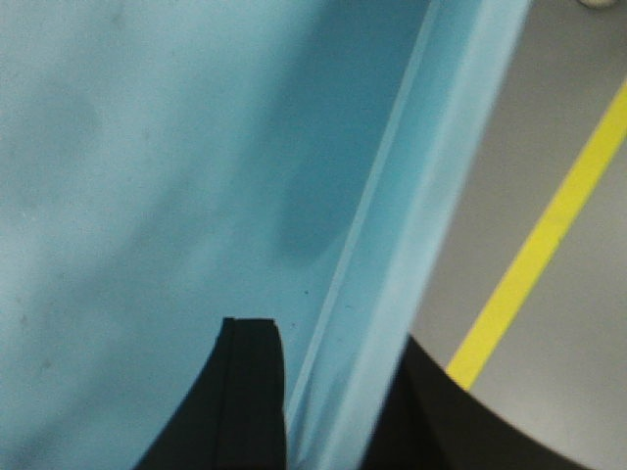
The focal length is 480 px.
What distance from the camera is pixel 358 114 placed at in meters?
0.168

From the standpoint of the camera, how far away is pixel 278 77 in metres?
0.151

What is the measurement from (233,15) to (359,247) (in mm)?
94

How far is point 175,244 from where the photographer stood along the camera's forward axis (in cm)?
15.3

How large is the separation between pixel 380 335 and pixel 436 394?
0.046 feet

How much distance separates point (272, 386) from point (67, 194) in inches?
4.03

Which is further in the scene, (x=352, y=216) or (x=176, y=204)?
(x=352, y=216)

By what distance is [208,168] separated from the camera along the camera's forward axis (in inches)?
6.01

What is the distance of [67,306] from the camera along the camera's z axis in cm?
15.7

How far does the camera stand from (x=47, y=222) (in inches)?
5.99

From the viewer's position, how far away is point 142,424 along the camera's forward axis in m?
0.181

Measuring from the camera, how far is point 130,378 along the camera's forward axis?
0.551ft

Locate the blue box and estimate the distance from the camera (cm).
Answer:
[148, 147], 15.3 cm

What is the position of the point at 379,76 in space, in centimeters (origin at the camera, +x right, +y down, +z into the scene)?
(2.4, -5.0, 17.3)

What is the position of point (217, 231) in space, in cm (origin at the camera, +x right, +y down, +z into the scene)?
(-3.0, 0.4, 15.2)

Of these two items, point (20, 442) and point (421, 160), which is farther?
point (20, 442)

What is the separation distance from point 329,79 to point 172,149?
0.054 metres
